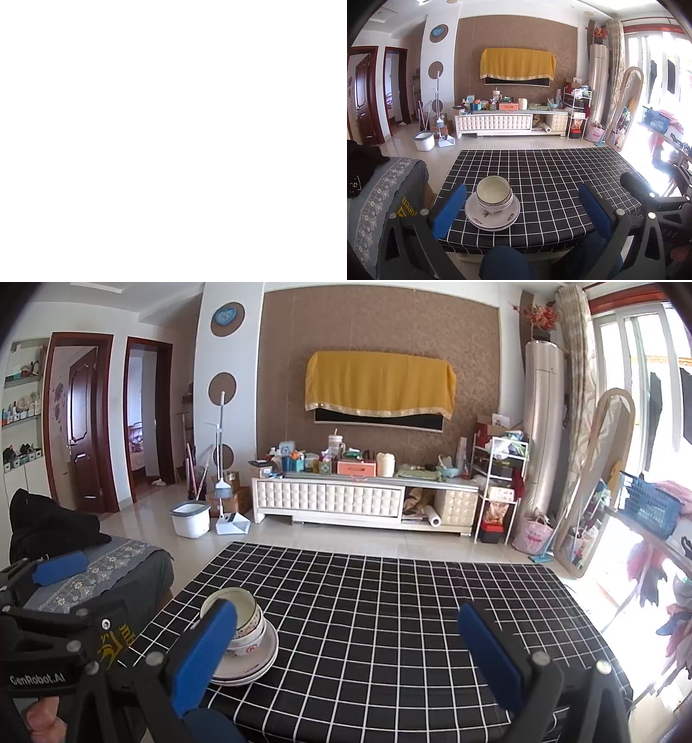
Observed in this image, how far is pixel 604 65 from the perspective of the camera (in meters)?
1.582

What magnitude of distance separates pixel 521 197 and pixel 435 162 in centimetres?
132.8

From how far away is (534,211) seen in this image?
436mm

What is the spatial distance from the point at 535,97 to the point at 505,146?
1.018 m

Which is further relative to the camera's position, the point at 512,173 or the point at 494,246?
the point at 512,173

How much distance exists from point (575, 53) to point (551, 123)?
1.406 meters

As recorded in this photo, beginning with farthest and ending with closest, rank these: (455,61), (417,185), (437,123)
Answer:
(455,61) > (437,123) > (417,185)

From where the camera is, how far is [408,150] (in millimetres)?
1460

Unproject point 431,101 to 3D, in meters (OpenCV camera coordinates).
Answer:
(-1.598, -0.753, 1.853)

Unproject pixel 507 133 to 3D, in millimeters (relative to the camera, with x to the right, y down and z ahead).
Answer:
(-212, -163, 1979)

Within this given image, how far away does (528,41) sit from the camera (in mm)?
1664

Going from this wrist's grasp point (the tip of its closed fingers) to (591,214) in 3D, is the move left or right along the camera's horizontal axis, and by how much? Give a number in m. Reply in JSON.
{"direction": "right", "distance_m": 0.059}

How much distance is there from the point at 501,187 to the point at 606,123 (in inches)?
92.96

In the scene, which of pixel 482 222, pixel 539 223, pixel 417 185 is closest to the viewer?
pixel 482 222

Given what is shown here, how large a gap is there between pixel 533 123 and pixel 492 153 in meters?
1.442

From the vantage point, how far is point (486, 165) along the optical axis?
2.211 ft

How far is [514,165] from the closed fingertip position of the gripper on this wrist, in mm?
559

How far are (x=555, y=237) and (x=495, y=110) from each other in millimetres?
1722

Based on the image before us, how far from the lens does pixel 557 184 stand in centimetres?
57.2

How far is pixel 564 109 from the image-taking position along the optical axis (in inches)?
82.04

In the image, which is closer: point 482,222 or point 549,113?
point 482,222

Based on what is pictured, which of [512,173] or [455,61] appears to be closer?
[512,173]

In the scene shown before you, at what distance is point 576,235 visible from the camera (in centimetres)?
33.4

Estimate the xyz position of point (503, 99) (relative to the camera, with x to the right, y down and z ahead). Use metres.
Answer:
(-0.263, -0.638, 1.804)

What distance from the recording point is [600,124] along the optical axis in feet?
6.464

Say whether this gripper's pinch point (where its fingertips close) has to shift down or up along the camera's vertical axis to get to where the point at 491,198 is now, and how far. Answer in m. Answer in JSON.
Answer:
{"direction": "down", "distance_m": 0.121}

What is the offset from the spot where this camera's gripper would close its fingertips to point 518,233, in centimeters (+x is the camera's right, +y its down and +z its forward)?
(-0.9, 24.8, 22.3)
